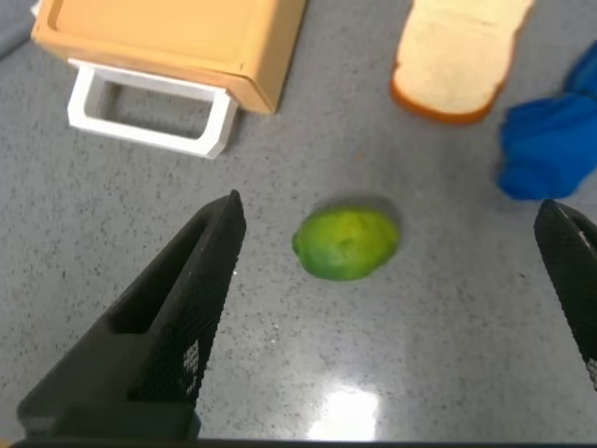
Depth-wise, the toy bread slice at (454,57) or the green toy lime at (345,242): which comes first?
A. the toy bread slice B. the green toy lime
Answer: B
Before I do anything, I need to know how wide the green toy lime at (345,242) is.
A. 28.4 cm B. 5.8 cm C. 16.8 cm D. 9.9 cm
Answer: B
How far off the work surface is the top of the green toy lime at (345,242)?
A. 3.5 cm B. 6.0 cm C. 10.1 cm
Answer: B
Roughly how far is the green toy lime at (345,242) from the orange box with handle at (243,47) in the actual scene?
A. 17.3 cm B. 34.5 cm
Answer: A
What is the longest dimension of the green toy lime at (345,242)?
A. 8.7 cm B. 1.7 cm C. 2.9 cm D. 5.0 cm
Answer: A
